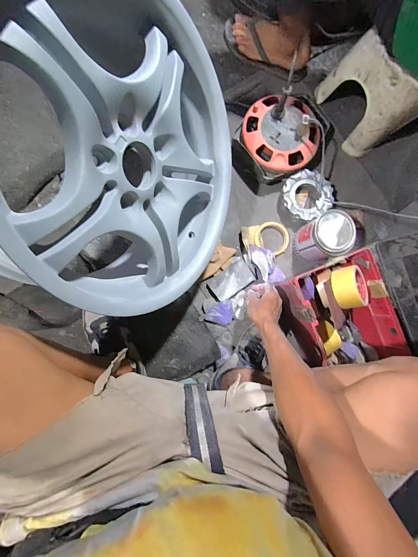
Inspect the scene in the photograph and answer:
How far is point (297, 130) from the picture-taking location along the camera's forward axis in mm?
660

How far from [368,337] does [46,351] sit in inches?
28.18

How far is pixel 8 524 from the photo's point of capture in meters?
0.336

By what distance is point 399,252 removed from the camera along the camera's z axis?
57.3 centimetres

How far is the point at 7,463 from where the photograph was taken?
28.8 centimetres

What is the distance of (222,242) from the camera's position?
2.380 feet

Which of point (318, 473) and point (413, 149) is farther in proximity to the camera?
point (413, 149)

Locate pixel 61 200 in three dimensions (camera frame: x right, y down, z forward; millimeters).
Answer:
(-177, -94, 317)

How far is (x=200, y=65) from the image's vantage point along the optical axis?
1.459 feet

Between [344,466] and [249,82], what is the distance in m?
0.899

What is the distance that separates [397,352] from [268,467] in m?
0.451

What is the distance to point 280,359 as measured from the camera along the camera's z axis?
0.457 m

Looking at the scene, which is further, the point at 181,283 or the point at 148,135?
the point at 181,283

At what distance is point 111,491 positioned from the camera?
12.83 inches

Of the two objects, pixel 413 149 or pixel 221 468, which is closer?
pixel 221 468

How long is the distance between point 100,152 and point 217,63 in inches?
23.60

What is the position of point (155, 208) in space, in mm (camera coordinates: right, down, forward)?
(-92, -122, 458)

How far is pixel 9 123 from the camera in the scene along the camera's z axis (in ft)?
2.305

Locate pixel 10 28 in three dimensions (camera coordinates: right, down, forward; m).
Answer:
(-0.187, -0.236, 0.249)

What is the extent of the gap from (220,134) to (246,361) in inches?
19.42

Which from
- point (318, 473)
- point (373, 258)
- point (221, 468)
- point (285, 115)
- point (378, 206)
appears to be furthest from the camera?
point (378, 206)

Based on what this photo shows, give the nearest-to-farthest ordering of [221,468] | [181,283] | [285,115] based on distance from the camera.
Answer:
[221,468] → [181,283] → [285,115]

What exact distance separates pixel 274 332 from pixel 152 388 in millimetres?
246
